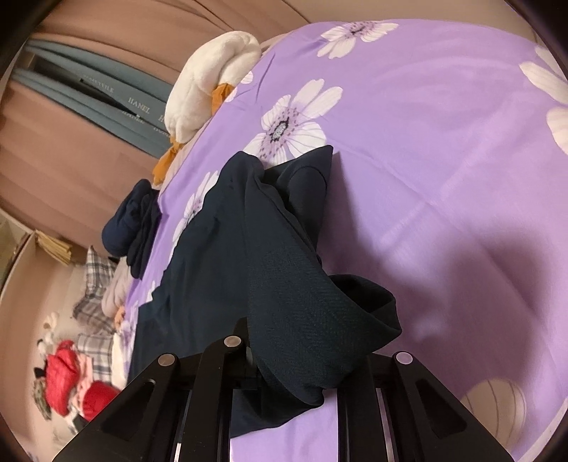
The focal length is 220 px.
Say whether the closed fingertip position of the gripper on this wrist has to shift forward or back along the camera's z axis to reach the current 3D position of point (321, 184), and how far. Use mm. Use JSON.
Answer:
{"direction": "forward", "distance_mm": 37}

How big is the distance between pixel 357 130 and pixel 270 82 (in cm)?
42.5

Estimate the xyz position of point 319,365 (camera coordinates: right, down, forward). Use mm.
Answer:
(13, 42, 68)

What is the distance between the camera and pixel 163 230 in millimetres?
653

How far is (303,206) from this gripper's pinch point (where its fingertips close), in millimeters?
69

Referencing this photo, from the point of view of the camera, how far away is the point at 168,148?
45.39 inches

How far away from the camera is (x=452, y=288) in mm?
87

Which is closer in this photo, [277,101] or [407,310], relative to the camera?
[407,310]

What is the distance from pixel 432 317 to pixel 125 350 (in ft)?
3.07

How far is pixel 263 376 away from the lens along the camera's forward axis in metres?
0.07

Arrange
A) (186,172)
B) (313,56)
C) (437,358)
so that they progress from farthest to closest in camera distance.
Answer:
(186,172) > (313,56) > (437,358)

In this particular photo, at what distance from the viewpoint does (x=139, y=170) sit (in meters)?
1.16

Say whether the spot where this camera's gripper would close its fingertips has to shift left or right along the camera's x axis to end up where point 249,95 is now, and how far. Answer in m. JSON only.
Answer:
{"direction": "left", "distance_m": 0.096}

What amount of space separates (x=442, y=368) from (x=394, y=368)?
42 mm

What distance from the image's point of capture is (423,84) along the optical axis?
134 mm

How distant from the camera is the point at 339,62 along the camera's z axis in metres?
0.27

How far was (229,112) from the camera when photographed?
530mm

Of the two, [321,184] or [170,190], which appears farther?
[170,190]

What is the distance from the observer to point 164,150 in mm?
1144

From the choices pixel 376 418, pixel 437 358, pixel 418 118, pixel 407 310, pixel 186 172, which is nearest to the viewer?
pixel 376 418

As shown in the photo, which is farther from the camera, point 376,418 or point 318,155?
point 318,155

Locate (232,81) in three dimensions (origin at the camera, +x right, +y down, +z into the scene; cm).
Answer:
(-15.5, -49.7, 52.2)

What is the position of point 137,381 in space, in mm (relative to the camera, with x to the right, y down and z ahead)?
(-51, 48, 52)

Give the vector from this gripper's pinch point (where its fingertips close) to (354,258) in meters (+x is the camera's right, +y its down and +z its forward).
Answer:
(0.046, -0.027, 0.011)

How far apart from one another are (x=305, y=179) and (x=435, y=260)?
109mm

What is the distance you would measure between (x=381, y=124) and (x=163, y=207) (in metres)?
0.69

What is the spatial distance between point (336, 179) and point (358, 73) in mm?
185
